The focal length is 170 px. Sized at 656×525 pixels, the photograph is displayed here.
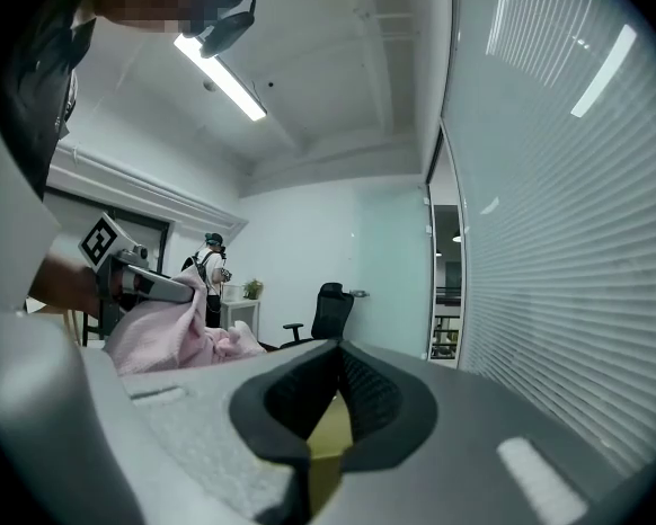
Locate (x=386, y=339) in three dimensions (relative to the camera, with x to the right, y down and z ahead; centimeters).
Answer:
(66.8, 90.9, 184.1)

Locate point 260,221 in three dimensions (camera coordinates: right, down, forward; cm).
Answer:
(-117.0, -70.7, 283.4)

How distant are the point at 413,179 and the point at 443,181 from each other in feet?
1.407

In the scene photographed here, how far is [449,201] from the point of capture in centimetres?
186.9

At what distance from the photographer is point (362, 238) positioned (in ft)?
6.846

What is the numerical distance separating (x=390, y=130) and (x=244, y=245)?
10.397 feet

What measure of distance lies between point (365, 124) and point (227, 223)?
3100 mm

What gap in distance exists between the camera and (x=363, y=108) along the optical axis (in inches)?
79.32

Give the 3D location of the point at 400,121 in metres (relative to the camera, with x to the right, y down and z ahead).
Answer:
(1.155, -2.304, 2.133)

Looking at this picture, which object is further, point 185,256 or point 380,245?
point 185,256

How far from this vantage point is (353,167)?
2341 millimetres

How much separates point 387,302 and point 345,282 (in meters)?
0.564

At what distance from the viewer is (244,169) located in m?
3.180

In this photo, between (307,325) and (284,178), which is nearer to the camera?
(307,325)

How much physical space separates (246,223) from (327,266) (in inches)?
72.91

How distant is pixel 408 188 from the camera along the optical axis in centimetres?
192.4

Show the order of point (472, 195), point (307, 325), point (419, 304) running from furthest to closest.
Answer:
point (307, 325) → point (419, 304) → point (472, 195)

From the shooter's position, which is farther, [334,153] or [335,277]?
[334,153]

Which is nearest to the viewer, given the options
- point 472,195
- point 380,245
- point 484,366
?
point 484,366

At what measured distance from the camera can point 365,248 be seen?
205.6 centimetres

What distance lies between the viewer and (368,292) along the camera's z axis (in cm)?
199.1

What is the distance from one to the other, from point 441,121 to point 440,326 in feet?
7.257

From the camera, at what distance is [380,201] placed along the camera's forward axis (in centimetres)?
204.5
